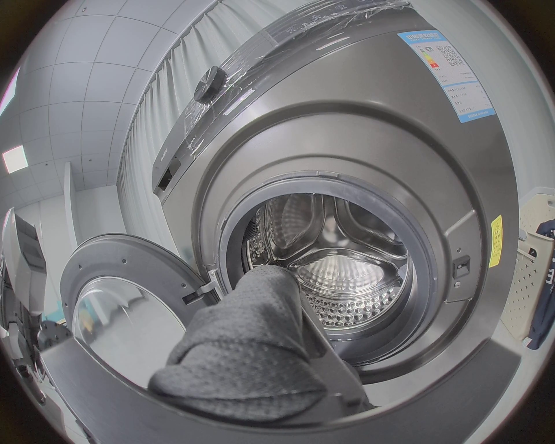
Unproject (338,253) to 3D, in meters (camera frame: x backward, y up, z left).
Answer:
(-0.441, -0.096, -0.191)

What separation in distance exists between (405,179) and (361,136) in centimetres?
5.6

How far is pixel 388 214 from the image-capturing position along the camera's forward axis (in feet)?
0.38

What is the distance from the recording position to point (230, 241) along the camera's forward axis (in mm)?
231

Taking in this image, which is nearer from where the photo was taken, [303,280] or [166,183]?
[166,183]

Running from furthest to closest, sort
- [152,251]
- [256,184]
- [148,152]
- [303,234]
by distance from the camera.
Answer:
[148,152]
[303,234]
[152,251]
[256,184]

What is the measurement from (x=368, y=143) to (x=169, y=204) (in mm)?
371

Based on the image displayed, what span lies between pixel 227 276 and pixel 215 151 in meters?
0.20

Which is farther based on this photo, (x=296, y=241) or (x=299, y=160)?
(x=296, y=241)

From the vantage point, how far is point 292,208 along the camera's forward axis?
1.614ft

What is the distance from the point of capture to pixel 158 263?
8.96 inches

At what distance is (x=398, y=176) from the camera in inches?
4.34

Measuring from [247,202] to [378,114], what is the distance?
170 millimetres

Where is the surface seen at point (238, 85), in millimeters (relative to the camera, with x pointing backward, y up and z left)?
(-140, 166, 46)

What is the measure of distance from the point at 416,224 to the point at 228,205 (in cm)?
22.8

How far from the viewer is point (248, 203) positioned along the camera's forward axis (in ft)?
0.62

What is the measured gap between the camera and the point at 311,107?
0.403 feet

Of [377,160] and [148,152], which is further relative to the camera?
[148,152]

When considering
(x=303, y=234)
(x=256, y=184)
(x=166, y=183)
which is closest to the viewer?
(x=256, y=184)

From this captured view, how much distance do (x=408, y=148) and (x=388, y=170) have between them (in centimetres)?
2.8

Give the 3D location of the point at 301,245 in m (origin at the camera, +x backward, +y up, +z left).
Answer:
(-0.502, -0.078, -0.081)

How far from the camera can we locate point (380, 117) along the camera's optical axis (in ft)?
0.33

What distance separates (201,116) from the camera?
0.570 feet
